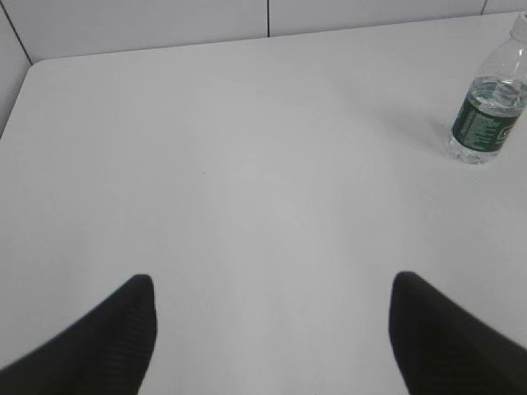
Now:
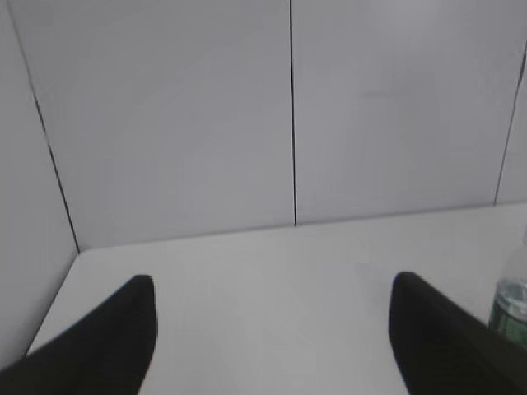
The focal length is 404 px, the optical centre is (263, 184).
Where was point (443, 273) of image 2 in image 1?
[417, 82]
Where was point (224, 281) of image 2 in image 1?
[192, 92]
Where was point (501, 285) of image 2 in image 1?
[476, 84]
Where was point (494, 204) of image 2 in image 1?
[481, 14]
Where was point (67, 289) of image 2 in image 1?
[24, 101]
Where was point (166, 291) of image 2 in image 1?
[131, 103]
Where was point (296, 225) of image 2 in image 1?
[268, 37]
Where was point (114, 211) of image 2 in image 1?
[62, 16]
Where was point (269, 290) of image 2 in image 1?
[240, 101]
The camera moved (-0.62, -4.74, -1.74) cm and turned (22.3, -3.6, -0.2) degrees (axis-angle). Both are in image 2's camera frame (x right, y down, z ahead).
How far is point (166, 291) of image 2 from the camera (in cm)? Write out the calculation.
Match in image 1: (131, 103)
Lens distortion: small
Without the rotation = (131, 103) rotated by (-22.3, 3.6, 0.2) degrees = (159, 262)
Shift in y = 262 - 291 = -29 px
Pixels from centre = 262 - 184 = 78 px
Depth = (focal length * move down - pixels from centre * move ahead) / shift = (404 * (-4.74) - 78 * (-1.74)) / (-29) = (-1914.96 - (-135.72)) / (-29) = -1779.24 / (-29) = 61.4 cm
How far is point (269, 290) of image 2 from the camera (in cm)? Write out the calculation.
Match in image 1: (240, 101)
Lens distortion: small
Without the rotation = (240, 101) rotated by (-22.3, 3.6, 0.2) degrees = (266, 260)
Shift in y = 260 - 290 = -30 px
Pixels from centre = 260 - 184 = 76 px
Depth = (focal length * move down - pixels from centre * move ahead) / shift = (404 * (-4.74) - 76 * (-1.74)) / (-30) = (-1914.96 - (-132.24)) / (-30) = -1782.72 / (-30) = 59.4 cm
